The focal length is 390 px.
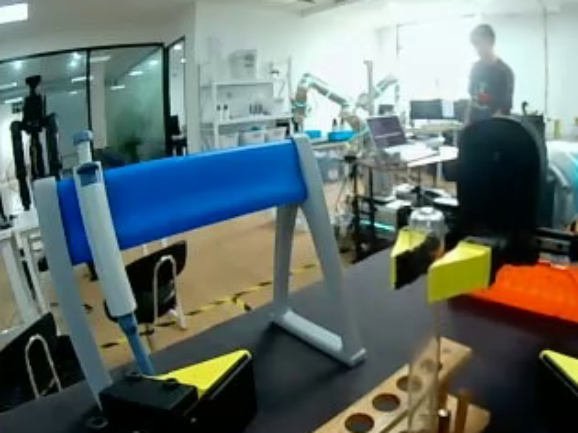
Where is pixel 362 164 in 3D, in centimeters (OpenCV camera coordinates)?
(41.3, -29.8, 217.7)

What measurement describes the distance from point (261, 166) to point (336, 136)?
10.314ft

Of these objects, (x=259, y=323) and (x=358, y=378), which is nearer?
(x=358, y=378)

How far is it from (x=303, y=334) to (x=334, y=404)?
0.456 ft

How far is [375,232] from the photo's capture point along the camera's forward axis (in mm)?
2594

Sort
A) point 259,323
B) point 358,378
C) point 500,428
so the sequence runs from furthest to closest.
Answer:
point 259,323, point 358,378, point 500,428

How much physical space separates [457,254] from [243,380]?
14.3 centimetres

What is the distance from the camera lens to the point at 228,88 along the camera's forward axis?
15.399 ft

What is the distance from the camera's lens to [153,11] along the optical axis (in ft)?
15.02

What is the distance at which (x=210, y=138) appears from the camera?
474.4cm

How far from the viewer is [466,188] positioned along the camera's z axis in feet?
0.90

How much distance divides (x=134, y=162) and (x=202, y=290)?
151.14 inches

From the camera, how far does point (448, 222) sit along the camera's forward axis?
11.12 inches

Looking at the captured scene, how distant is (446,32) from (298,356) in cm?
584.1

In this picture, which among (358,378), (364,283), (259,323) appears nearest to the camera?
(358,378)

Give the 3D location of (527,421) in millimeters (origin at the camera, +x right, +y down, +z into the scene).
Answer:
(226, 213, 300)

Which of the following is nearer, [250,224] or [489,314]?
[489,314]

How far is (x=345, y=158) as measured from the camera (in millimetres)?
2341

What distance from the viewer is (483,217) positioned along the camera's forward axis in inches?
10.43

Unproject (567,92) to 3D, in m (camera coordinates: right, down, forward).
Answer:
(3.456, -1.643, 3.855)

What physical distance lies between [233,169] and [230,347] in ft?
0.86

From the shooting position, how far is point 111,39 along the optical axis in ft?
16.07

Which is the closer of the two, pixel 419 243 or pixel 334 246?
pixel 419 243
